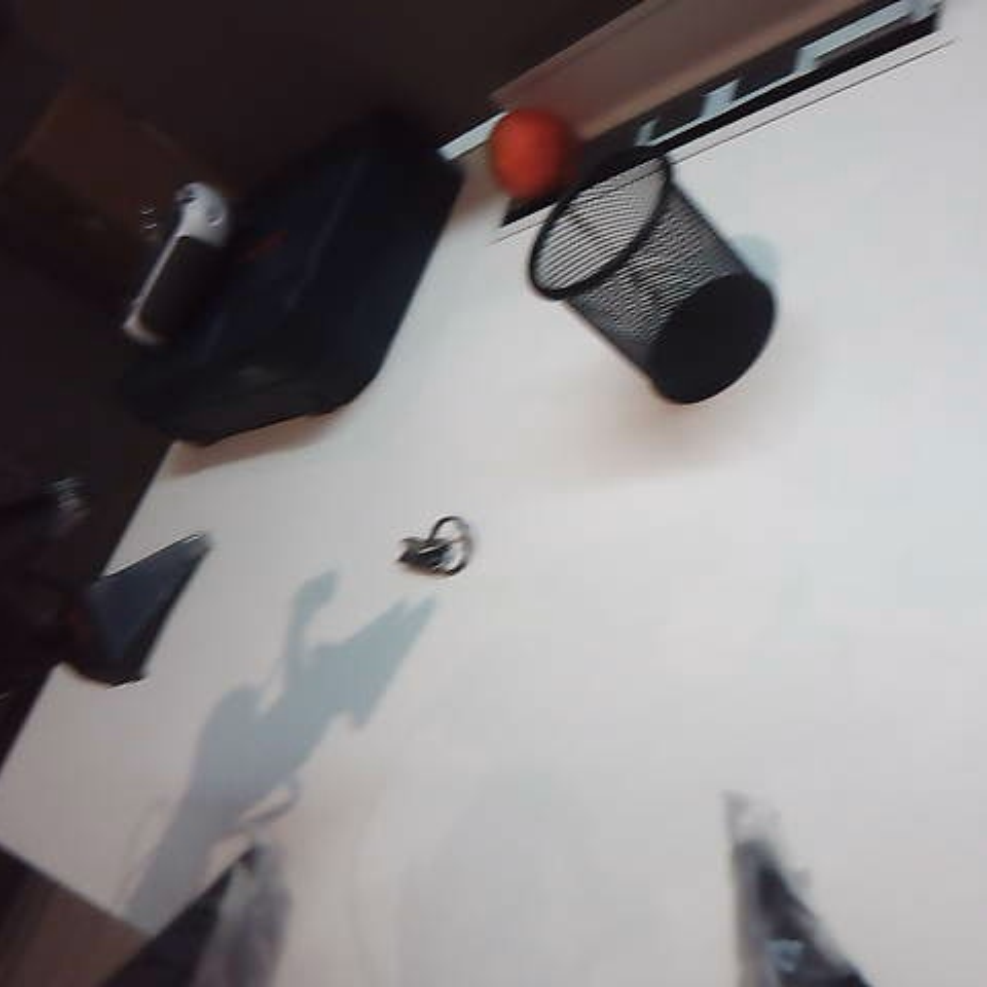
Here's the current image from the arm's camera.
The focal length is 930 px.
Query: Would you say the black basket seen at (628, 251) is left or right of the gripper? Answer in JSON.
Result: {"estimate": "right"}
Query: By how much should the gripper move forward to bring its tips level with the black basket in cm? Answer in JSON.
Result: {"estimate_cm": 35.1}
